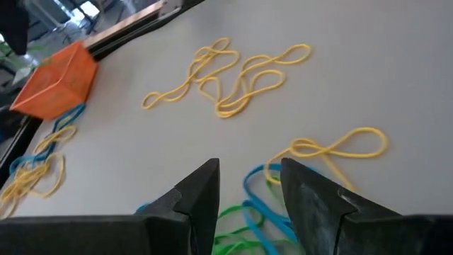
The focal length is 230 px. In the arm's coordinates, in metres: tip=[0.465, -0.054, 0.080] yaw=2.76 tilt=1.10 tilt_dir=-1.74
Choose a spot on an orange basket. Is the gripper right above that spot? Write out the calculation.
Orange basket: at (55, 89)
Spot straight below the gripper: (284, 220)
Offset right in the image ≈ -0.335 m
Offset up in the image ≈ 0.243 m
Image right, in the arm's axes = (cos(yaw), sin(yaw)) = (cos(2.76), sin(2.76)) = (-0.928, 0.372)
Image up, in the arm's axes = (-sin(yaw), cos(yaw)) = (-0.372, -0.928)
Move = offset right × image right + offset up × image up = -0.335 × (-0.928, 0.372) + 0.243 × (-0.372, -0.928) = (0.220, -0.350) m
Target = tip + move = (0.465, -0.054) + (0.220, -0.350) = (0.685, -0.404) m
Distance to move = √(0.220² + (-0.350)²) = 0.413 m
Lined up (within 0.02 m)? 0.413 ≥ 0.02, so no
